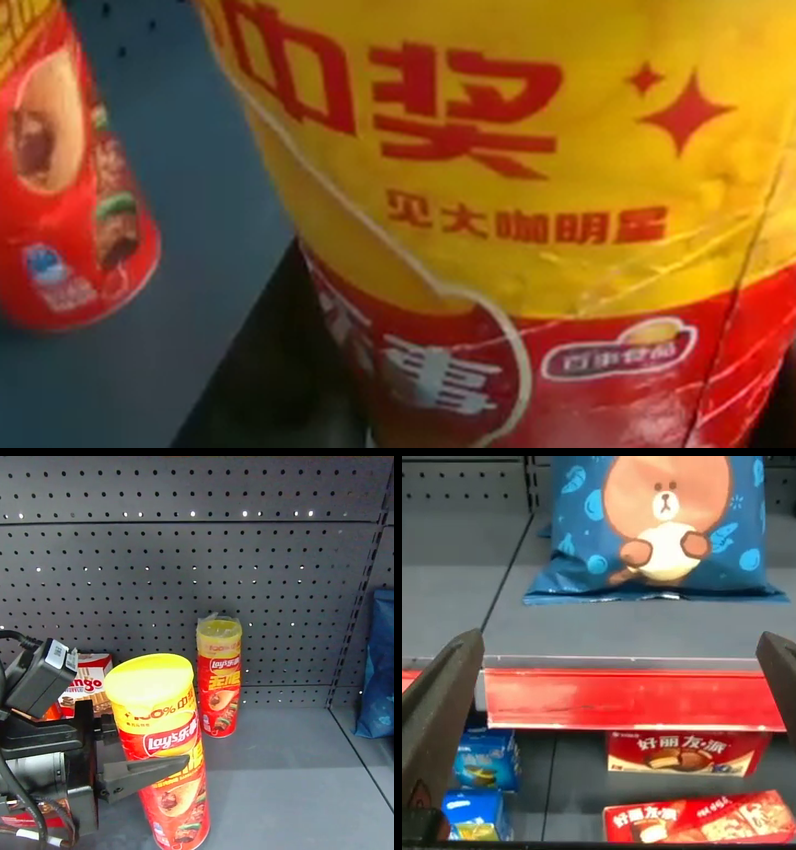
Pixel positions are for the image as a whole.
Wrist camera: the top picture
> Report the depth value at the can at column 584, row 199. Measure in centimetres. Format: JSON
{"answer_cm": 5.4}
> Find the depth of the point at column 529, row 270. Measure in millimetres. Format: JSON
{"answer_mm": 60}
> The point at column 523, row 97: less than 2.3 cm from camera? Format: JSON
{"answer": false}
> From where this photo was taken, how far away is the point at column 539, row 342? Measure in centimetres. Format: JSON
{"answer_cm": 6.7}
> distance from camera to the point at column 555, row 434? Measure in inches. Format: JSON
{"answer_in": 3.0}
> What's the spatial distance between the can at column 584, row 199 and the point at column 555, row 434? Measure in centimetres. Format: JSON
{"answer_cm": 3.2}
